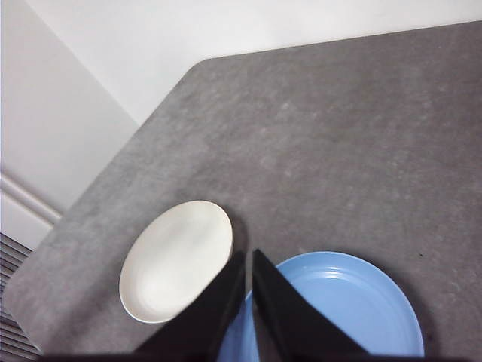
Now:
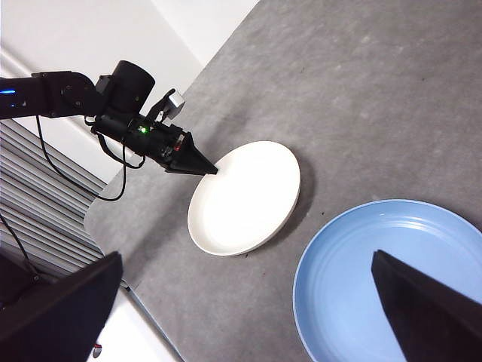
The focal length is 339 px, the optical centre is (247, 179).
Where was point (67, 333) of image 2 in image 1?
on the gripper
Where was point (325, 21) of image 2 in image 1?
[250, 89]
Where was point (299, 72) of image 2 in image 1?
[229, 134]
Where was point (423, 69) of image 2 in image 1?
[334, 133]
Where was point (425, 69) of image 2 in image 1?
[335, 132]
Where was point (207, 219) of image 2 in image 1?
[141, 285]
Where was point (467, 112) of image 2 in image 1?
[371, 169]
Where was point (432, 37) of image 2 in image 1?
[339, 105]
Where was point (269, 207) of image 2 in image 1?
[205, 267]
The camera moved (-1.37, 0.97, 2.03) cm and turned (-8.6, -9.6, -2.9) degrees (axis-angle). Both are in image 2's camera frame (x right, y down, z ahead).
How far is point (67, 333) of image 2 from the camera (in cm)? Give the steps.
In image 1: it moves with the camera, so can't triangulate
Depth by eye ≈ 9.2 cm
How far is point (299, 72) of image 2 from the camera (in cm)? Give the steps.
In image 1: (229, 134)
Lens distortion: small
With the camera's turn undone = (229, 134) rotated by (8.6, 9.6, 2.9) degrees = (290, 81)
Shift in x = 290 - 299 = -9 px, too small to triangulate
Depth by eye ≈ 64.8 cm
